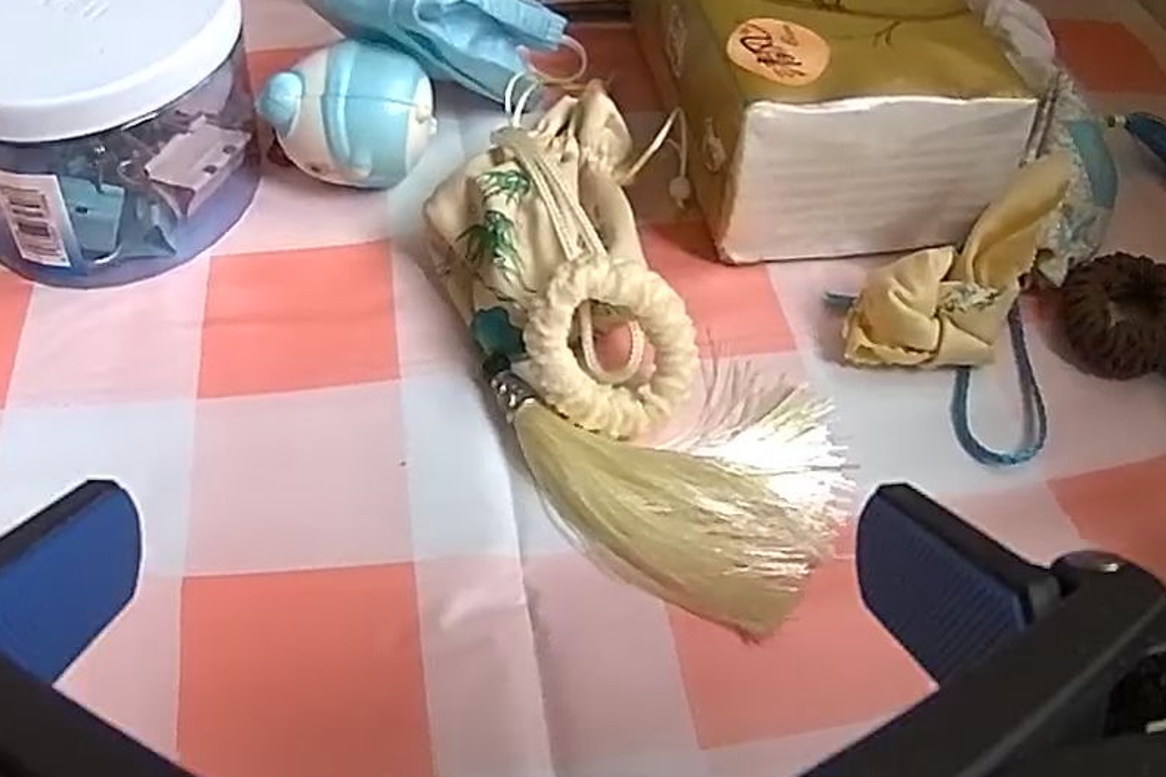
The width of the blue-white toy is 1.9 in.
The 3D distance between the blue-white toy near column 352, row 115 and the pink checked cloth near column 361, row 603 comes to 5.7 in.
